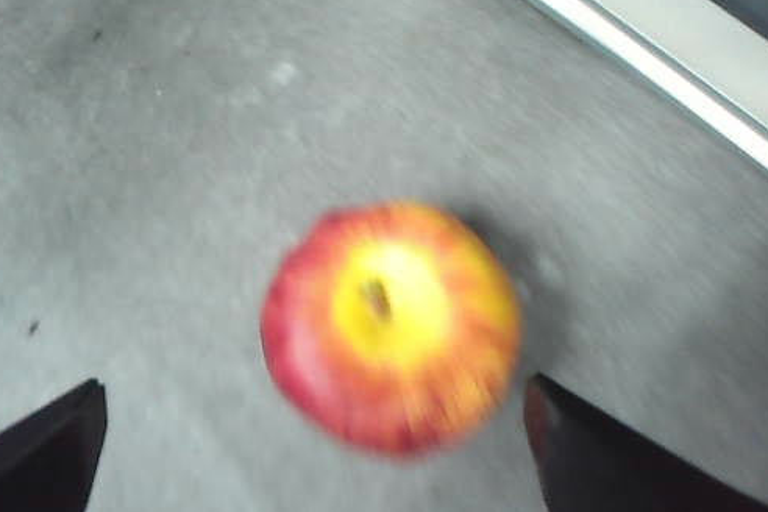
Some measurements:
Operator: Please work out how wide the apple near [391, 319] is. Give it in mm.
Robot: 66 millimetres.
